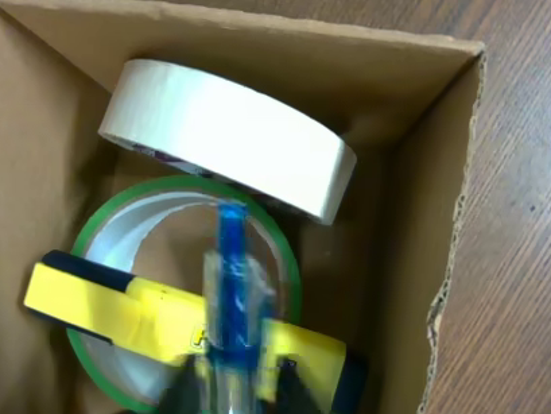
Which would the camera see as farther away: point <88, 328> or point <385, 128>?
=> point <385, 128>
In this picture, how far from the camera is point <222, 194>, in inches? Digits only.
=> 6.3
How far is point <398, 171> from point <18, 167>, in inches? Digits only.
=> 5.7
